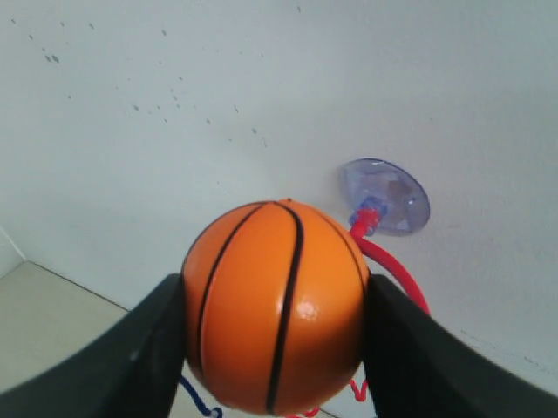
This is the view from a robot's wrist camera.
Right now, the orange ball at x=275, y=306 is 2.5 cm from the gripper tips.
